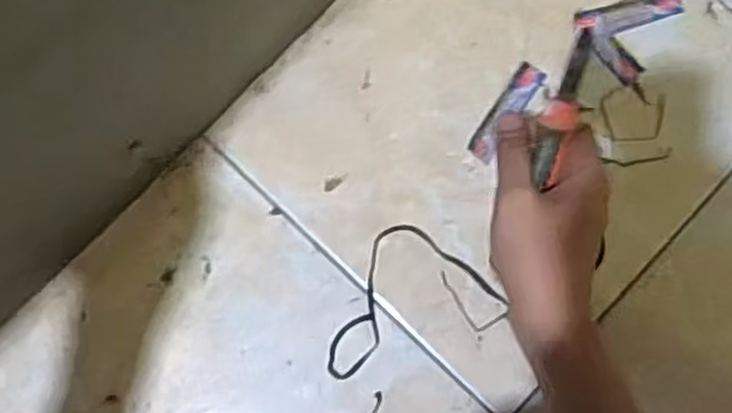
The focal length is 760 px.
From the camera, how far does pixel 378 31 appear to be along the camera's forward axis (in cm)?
65.5

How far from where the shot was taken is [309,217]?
2.071ft

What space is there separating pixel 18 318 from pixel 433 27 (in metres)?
0.414

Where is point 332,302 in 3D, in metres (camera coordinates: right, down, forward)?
(-0.027, 0.078, 0.617)

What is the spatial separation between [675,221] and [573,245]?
0.242 metres

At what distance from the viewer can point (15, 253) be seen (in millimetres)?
517

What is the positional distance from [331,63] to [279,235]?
0.152m

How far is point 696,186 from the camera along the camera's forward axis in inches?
24.95

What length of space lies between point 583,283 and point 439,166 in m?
0.218

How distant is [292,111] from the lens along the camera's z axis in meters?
0.646

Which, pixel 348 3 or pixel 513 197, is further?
pixel 348 3

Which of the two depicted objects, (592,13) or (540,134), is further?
(592,13)

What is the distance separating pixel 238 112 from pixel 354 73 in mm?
103

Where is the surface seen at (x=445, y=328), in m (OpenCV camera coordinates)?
(0.065, 0.100, 0.616)

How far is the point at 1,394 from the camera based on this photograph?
611 millimetres

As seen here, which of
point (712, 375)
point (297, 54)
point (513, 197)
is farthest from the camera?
point (297, 54)

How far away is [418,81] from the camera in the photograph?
0.647 m

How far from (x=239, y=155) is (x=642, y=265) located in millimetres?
347

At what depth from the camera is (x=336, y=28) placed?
65.6 cm

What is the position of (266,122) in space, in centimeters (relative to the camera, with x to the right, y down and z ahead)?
(-8.2, -7.0, 64.4)

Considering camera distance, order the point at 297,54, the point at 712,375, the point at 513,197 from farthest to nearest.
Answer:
the point at 297,54 > the point at 712,375 > the point at 513,197

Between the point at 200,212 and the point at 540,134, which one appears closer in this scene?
the point at 540,134

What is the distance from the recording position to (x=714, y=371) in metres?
0.591
